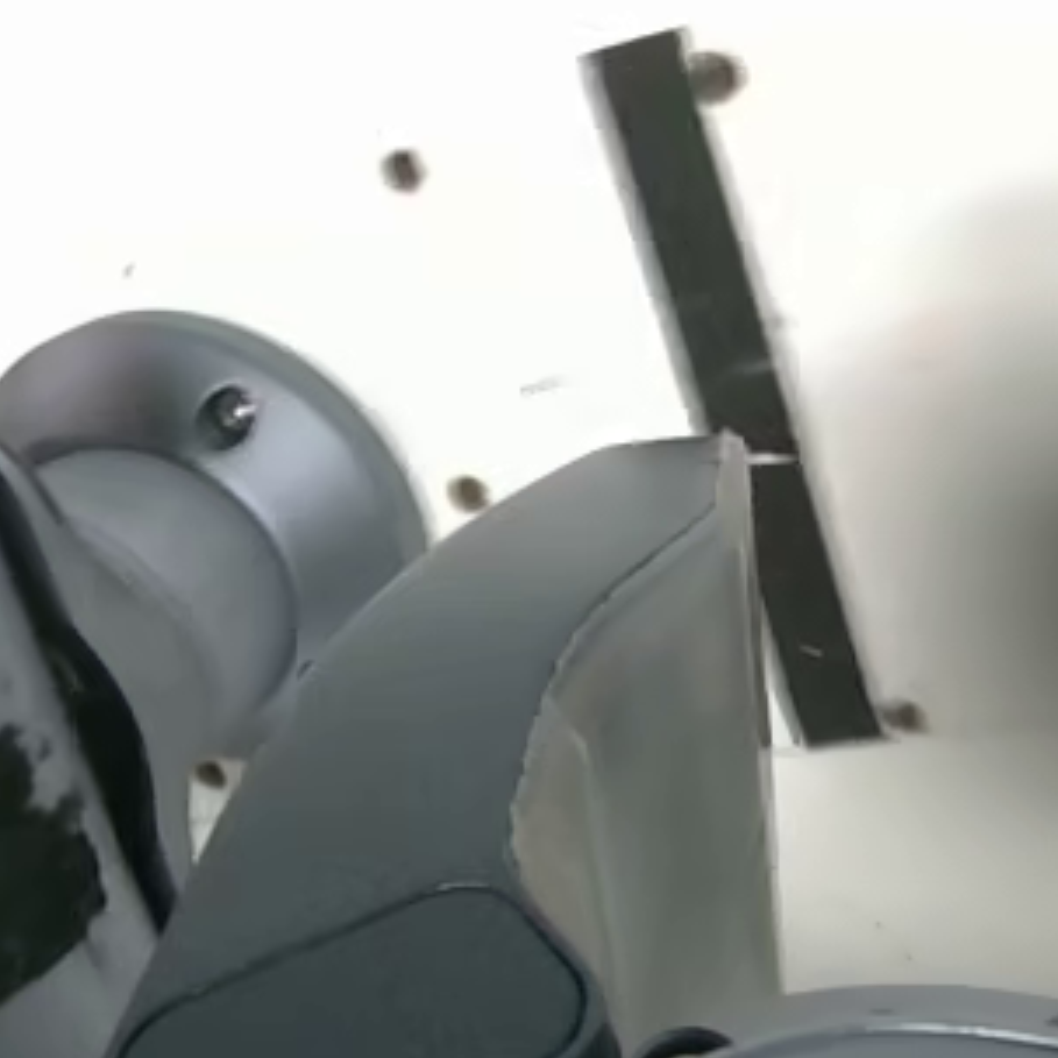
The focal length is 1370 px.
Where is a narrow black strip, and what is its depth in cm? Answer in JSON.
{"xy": [640, 78], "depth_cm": 24.3}
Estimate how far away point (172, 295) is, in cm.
28.0
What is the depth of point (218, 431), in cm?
27.1
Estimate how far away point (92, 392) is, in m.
0.271
